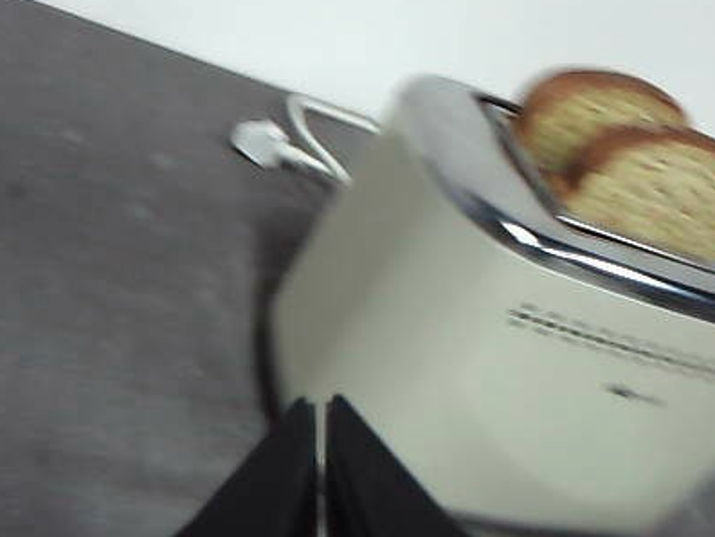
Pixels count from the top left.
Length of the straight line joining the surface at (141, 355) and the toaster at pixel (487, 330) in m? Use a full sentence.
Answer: The actual distance between the surface at (141, 355) and the toaster at pixel (487, 330) is close to 0.192 m.
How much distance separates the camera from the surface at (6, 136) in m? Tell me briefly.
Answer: The surface at (6, 136) is at a depth of 0.527 m.
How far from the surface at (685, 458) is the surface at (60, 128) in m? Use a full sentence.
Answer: The estimated distance from the surface at (685, 458) to the surface at (60, 128) is 0.441 m.
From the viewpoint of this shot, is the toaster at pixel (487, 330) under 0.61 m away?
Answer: yes
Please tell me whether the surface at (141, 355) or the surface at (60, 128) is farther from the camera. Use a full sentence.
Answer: Between the surface at (141, 355) and the surface at (60, 128), the object deeper in the scene is the surface at (60, 128).
